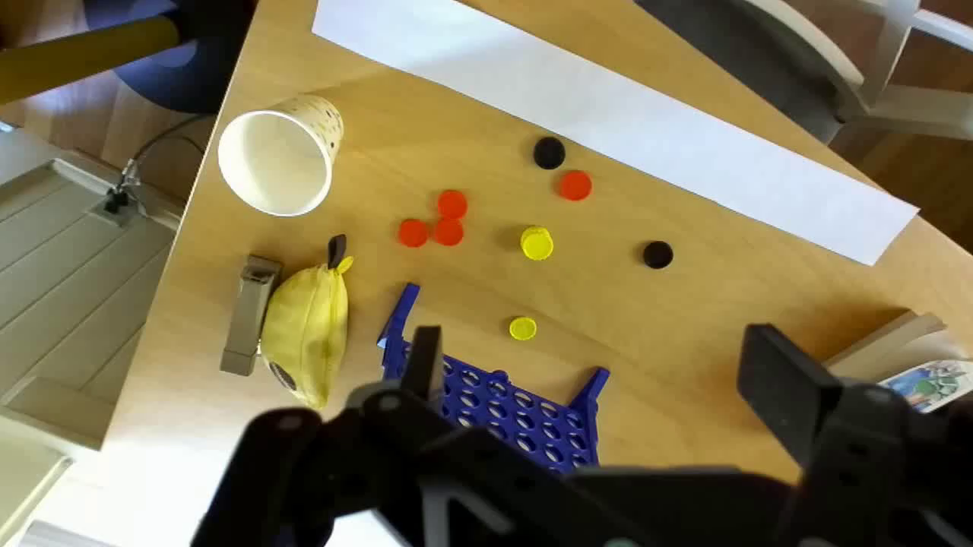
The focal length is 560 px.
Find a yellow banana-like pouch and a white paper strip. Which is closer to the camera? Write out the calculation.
Yellow banana-like pouch: pixel (308, 335), depth: about 62.8 cm
White paper strip: pixel (609, 114), depth: about 53.4 cm
Depths: 53.4 < 62.8
Closer: white paper strip
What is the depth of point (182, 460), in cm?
81.3
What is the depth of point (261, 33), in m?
0.507
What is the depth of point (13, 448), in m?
0.842
